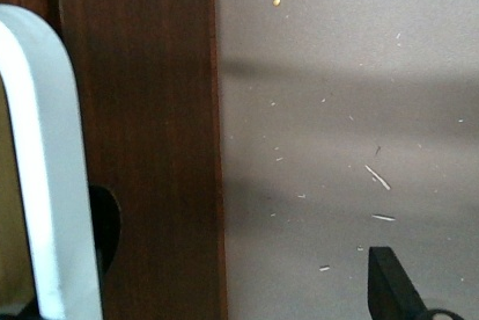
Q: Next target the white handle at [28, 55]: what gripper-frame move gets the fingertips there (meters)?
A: left: 0.04m, up: 0.08m, back: 0.07m
